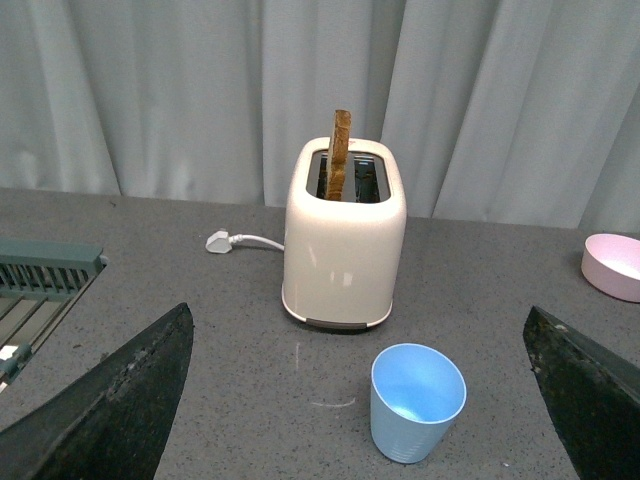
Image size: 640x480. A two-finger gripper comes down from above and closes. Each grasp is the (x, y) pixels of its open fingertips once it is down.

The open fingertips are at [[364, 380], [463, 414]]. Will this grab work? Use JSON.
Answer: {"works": true}

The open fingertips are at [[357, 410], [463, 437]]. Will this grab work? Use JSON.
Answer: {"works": true}

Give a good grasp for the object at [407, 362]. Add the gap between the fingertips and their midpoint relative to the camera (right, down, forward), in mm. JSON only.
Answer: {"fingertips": [[363, 381], [464, 420]], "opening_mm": 90, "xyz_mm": [81, 135, 348]}

